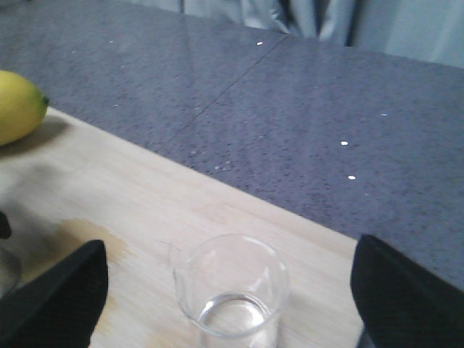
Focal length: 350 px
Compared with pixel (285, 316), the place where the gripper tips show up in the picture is higher.
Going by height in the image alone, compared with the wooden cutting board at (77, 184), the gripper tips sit lower.
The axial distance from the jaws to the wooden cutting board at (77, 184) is 17 cm.
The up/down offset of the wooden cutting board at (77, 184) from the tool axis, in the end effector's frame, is 4 cm down.
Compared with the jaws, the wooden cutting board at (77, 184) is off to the left.
